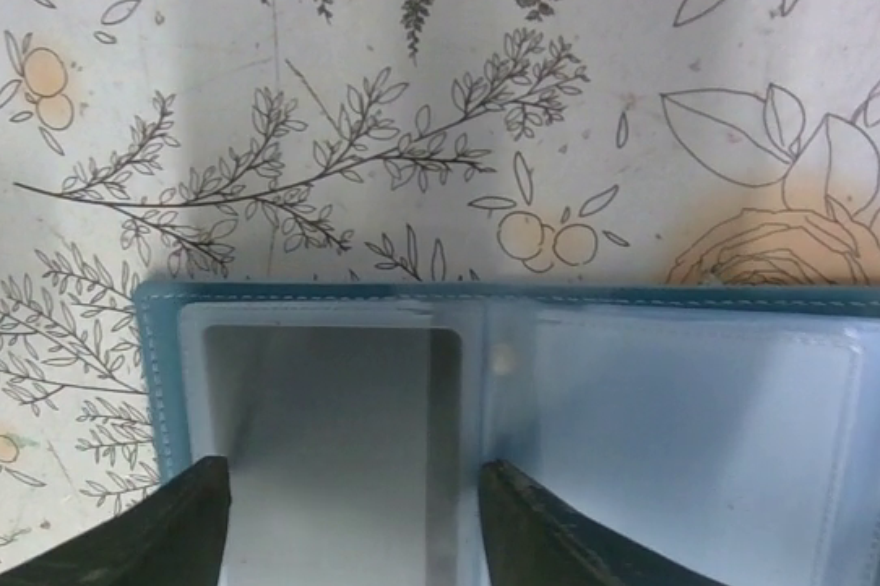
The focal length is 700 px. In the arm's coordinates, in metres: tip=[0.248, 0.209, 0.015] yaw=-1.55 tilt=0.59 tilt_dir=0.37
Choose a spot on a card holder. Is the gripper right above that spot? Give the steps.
Card holder: pixel (716, 413)
Going straight down, the gripper lands at: (355, 472)
Error right in the image ≈ 0.070 m
Error up in the image ≈ 0.018 m
Image right, in the arm's axes = (cos(yaw), sin(yaw)) = (cos(-1.55), sin(-1.55)) = (0.021, -1.000)
Image up, in the arm's axes = (-sin(yaw), cos(yaw)) = (1.000, 0.021)
Move = error right · image right + error up · image up = 0.070 · (0.021, -1.000) + 0.018 · (1.000, 0.021) = (0.019, -0.070) m
Target = tip + move = (0.248, 0.209) + (0.019, -0.070) = (0.267, 0.139) m
Distance to move = √(0.019² + (-0.070)²) = 0.073 m
Lined up (within 0.02 m)? 0.073 ≥ 0.02, so no
